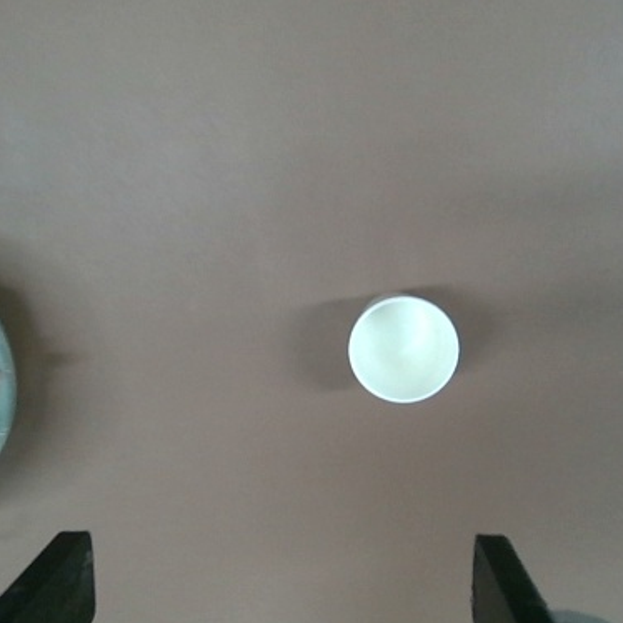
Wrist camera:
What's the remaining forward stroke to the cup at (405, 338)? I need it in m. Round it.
0.36 m
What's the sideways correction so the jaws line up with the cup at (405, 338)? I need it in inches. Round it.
right by 3 in
